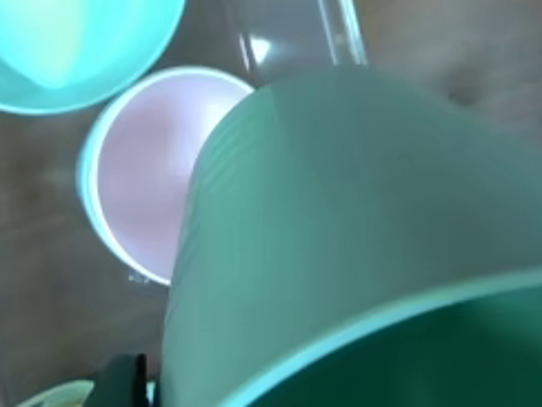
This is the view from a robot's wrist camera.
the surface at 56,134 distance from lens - 333 mm
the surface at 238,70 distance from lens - 360 mm
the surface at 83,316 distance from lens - 344 mm
